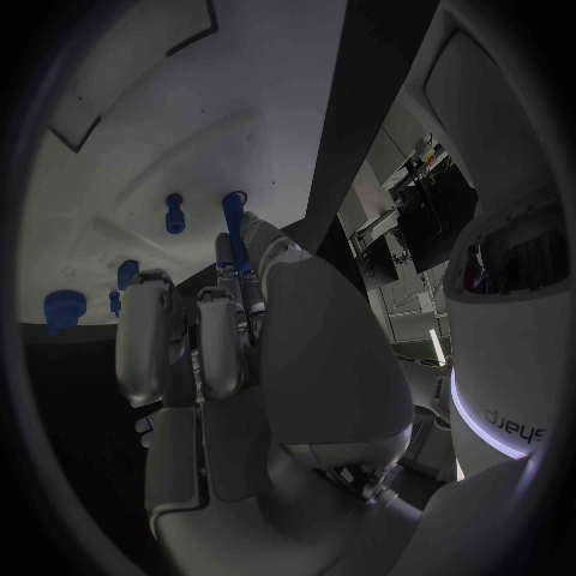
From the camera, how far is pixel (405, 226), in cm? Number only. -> 92
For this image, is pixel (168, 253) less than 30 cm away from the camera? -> Yes.
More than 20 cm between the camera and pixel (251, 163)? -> No.
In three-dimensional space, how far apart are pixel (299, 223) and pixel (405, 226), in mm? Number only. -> 1091
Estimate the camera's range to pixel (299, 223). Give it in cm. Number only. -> 26
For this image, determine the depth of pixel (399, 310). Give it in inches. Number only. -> 131
